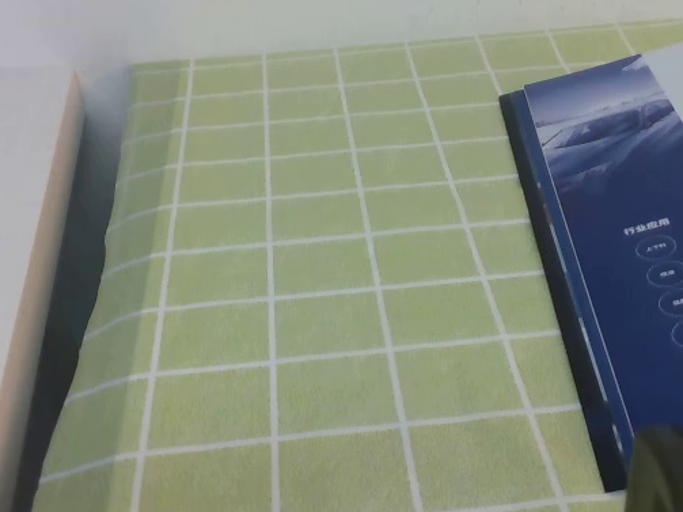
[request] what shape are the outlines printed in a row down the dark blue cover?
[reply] ovals
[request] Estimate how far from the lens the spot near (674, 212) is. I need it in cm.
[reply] About 40.7cm.
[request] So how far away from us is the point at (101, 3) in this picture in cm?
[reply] About 59.3cm from the camera.
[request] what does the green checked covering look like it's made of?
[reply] fabric, like a soft cloth
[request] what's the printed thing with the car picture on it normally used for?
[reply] reading product or company info
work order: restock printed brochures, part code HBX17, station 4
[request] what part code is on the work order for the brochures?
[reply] the part code is HBX17.
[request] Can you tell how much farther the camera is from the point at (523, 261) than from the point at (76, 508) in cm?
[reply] It's 9.9cm deeper.
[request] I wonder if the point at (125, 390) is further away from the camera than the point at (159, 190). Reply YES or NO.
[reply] NO
